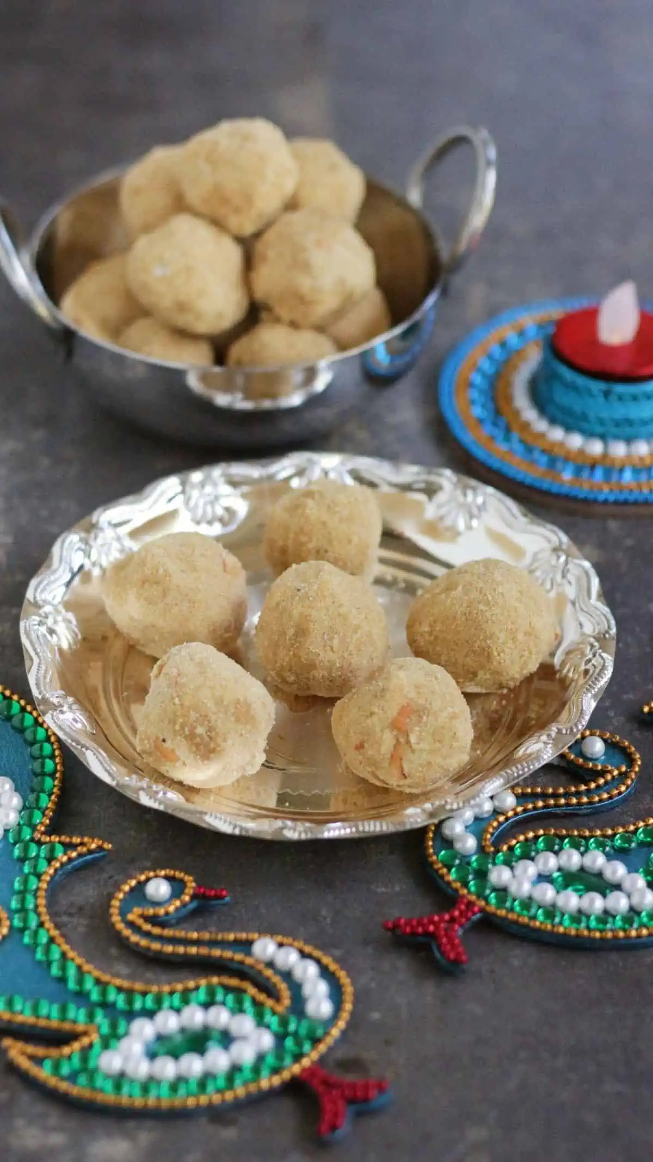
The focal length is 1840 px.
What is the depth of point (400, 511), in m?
0.613
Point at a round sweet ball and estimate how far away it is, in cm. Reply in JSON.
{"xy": [203, 718], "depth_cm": 49.9}
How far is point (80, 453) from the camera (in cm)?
66.2
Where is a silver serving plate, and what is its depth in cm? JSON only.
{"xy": [300, 735], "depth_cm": 53.6}
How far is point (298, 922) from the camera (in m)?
0.494
